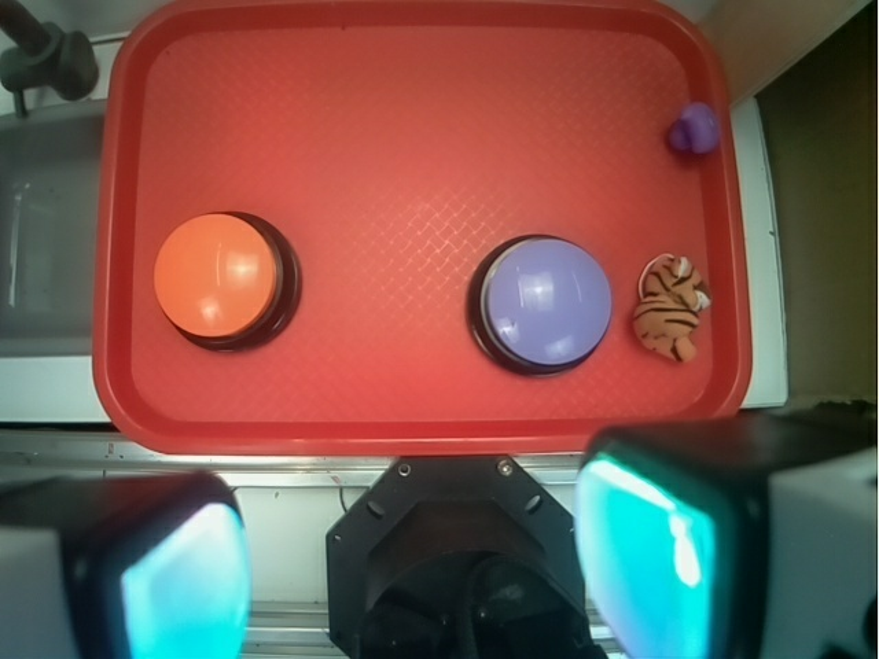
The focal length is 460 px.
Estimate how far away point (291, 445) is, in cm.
26.7
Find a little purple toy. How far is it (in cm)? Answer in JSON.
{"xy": [694, 131], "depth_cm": 27.9}
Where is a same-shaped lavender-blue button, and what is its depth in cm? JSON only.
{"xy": [550, 298], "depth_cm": 25.4}
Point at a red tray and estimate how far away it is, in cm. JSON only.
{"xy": [411, 151], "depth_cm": 29.5}
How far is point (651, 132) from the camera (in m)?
0.297
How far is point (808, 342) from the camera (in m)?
0.279
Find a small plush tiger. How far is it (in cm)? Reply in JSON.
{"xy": [670, 306], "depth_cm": 27.7}
